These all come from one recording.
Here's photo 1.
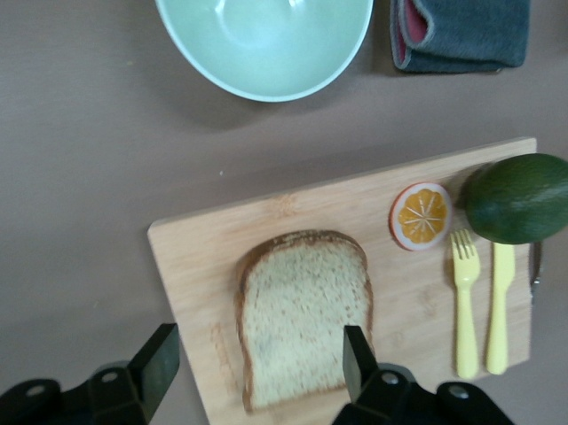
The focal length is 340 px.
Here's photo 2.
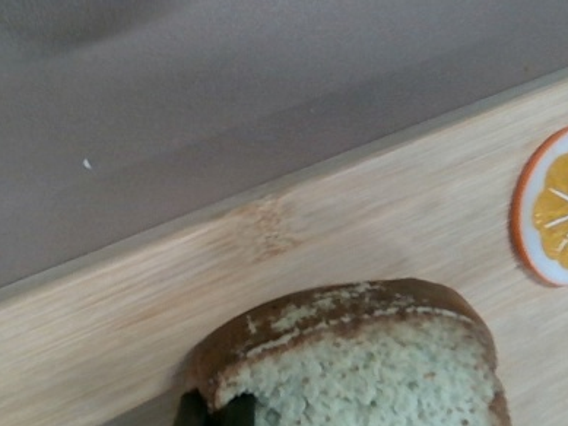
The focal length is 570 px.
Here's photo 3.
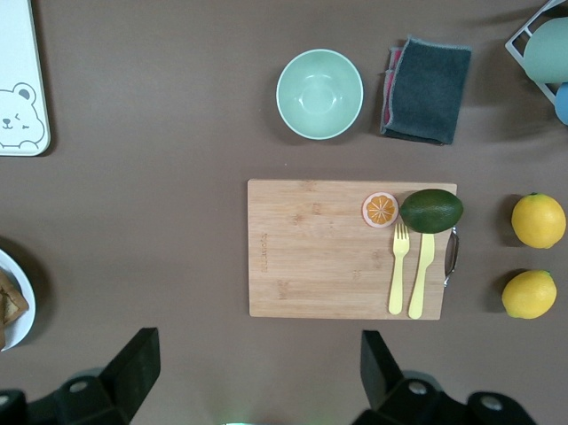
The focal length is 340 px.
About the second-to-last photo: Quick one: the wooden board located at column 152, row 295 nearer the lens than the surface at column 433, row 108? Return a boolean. True
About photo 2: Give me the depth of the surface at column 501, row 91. Depth: 19.9 cm.
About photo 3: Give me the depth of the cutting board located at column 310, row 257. It's about 56.7 cm away.
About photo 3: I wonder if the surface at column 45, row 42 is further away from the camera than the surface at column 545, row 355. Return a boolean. False
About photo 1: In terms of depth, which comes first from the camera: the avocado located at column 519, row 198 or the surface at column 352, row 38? The surface at column 352, row 38, I think.
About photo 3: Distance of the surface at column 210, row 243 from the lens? I'd estimate 58.0 cm.
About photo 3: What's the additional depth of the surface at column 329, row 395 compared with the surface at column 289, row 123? 14.9 cm behind.
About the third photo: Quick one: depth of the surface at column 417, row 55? I'd estimate 49.0 cm.
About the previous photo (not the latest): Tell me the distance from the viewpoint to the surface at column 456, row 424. Approximately 17.0 cm.
